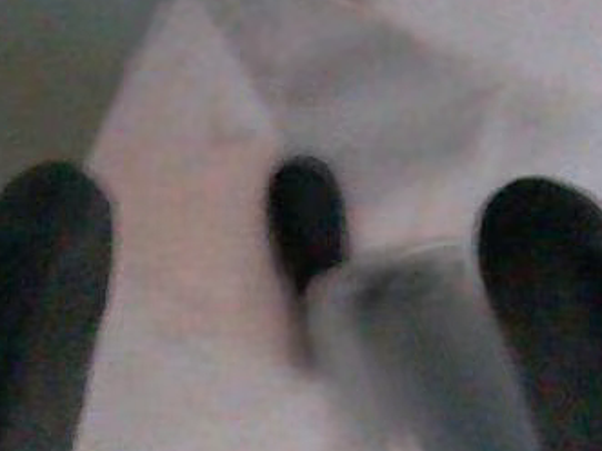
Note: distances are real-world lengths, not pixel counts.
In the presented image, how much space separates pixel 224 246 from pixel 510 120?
11.08 inches

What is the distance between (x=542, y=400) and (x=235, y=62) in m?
0.576

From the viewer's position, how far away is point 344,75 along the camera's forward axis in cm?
65.1

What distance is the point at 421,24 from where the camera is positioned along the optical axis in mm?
657

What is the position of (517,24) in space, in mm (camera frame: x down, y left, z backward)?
(-182, -195, -671)

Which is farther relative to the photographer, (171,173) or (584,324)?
(171,173)

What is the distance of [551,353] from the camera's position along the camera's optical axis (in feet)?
0.279

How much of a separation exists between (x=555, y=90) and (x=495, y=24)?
8.2cm

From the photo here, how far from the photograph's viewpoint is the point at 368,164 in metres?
0.663

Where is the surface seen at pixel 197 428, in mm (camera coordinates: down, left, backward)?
(178, 92, -667)

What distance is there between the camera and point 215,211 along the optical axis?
647 millimetres

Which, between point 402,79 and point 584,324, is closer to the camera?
point 584,324

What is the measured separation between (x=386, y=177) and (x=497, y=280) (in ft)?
1.874

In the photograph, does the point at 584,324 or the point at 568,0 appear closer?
the point at 584,324

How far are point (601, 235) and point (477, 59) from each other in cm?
61.6

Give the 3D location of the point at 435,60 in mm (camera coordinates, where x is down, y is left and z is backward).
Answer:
(-148, -120, -663)

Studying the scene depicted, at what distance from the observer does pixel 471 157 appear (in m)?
0.677

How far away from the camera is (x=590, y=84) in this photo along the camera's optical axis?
68.9 centimetres

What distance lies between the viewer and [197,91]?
0.633m

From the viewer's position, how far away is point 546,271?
8.8 cm
